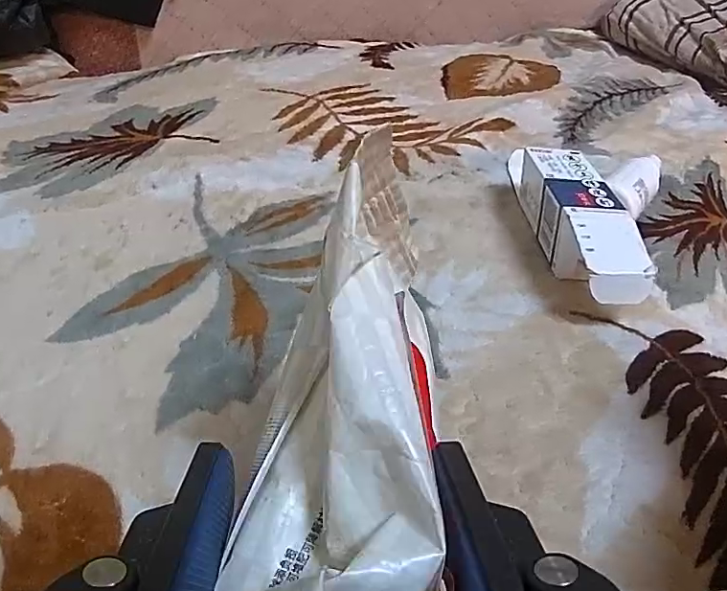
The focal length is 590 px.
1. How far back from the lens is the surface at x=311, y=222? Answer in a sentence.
The surface at x=311, y=222 lies at roughly 11.2 inches from the camera.
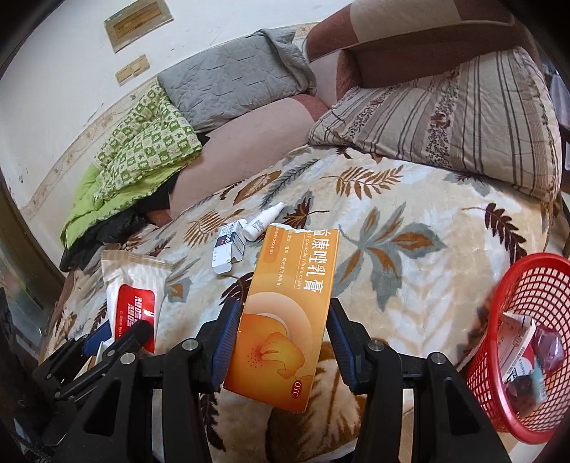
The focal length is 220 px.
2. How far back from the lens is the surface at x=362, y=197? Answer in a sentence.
The surface at x=362, y=197 lies at roughly 13.7 inches from the camera.
